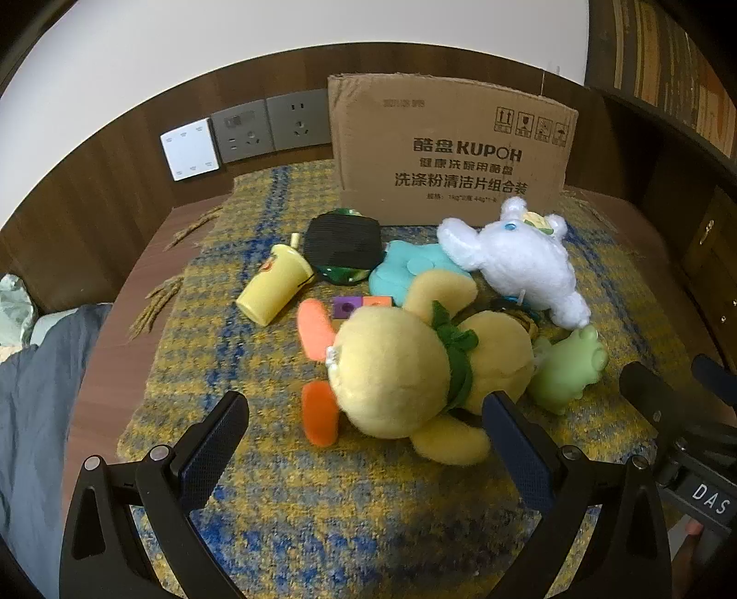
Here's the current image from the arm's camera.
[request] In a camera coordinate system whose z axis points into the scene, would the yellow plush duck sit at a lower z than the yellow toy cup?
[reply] yes
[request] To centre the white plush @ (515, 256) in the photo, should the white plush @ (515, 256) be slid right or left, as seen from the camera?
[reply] left
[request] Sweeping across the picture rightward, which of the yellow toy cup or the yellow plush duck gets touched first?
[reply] the yellow toy cup
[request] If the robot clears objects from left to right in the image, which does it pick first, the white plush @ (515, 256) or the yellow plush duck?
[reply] the yellow plush duck
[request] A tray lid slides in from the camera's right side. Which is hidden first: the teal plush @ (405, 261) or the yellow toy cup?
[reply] the teal plush
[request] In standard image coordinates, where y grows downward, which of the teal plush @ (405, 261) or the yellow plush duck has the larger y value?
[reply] the yellow plush duck
